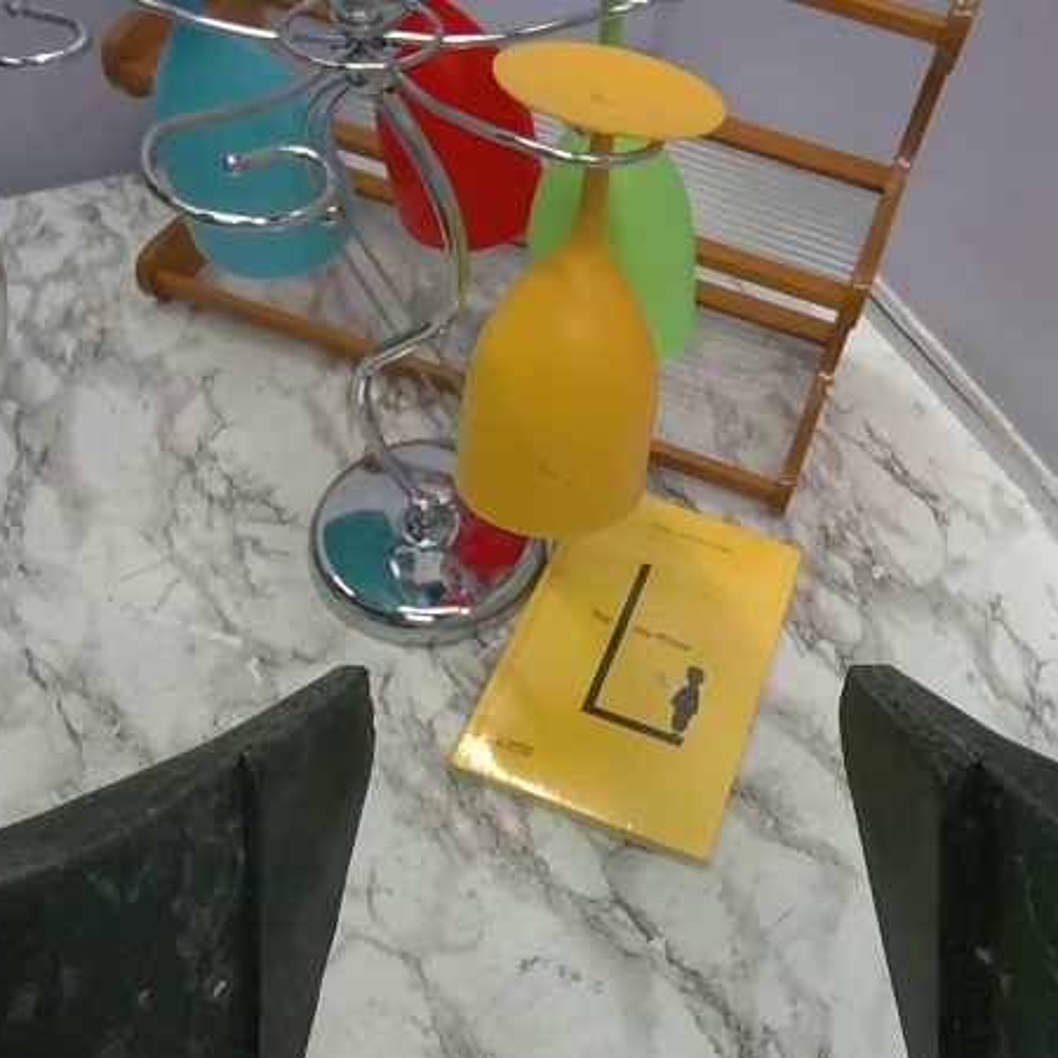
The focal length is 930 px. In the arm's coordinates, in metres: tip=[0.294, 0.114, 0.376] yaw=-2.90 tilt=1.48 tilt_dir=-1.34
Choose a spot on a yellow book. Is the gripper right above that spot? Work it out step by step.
Yellow book: pixel (638, 673)
Going straight down, the gripper lands at: (538, 1026)
Error right in the picture ≈ 0.048 m
Error up in the picture ≈ 0.185 m
Picture right, in the arm's axes = (cos(yaw), sin(yaw)) = (cos(-2.90), sin(-2.90)) = (-0.971, -0.239)
Picture up, in the arm's axes = (-sin(yaw), cos(yaw)) = (0.239, -0.971)
Move = error right * picture right + error up * picture up = 0.048 * (-0.971, -0.239) + 0.185 * (0.239, -0.971) = (-0.002, -0.191) m
New position = tip + move = (0.294, 0.114) + (-0.002, -0.191) = (0.292, -0.077) m
Length of the move = sqrt((-0.002)^2 + (-0.191)^2) = 0.191 m
Lined up (within 0.02 m)? 0.191 >= 0.02, so no
